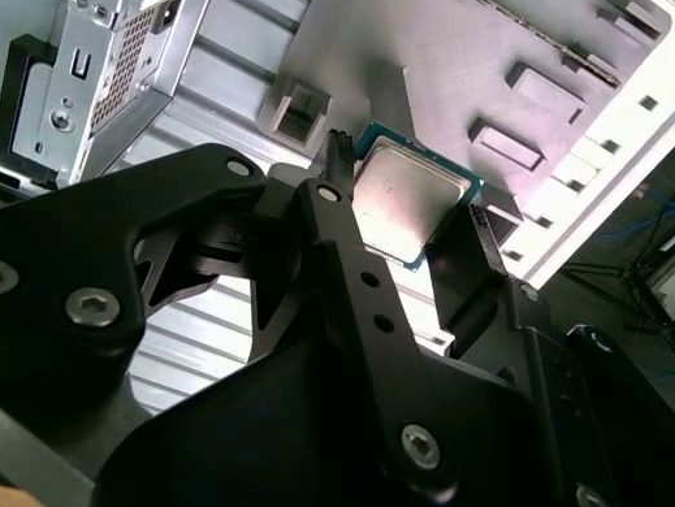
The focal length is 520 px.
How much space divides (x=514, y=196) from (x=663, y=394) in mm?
1889

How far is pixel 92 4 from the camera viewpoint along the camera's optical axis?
179 mm

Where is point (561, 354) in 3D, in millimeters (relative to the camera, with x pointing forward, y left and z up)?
(99, -44, -20)

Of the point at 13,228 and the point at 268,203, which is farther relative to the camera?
the point at 268,203

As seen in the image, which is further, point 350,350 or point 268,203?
point 268,203

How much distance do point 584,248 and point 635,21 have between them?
1.261m

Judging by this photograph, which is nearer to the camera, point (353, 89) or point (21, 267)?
point (21, 267)

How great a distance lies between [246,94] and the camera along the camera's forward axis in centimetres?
37.1

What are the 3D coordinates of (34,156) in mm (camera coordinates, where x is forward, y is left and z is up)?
(216, 126, 40)

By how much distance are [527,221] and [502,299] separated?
0.332m

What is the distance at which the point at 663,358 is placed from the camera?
170.9 cm

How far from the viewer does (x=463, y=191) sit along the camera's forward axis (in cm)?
15.3

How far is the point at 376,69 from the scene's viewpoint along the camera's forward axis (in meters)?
0.349

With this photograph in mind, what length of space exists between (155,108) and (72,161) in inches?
5.59

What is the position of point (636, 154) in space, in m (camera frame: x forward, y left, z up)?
(0.385, -0.233, 0.077)

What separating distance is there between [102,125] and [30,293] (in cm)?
25.2

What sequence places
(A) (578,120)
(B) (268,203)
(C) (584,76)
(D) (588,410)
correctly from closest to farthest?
(D) (588,410), (B) (268,203), (C) (584,76), (A) (578,120)

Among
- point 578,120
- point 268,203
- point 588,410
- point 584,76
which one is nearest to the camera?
point 588,410

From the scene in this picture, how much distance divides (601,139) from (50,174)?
36.5 centimetres

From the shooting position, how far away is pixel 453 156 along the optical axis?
15.18 inches

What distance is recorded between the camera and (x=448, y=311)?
0.461 ft

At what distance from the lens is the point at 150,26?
0.284 m

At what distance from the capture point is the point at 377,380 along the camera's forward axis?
0.072m
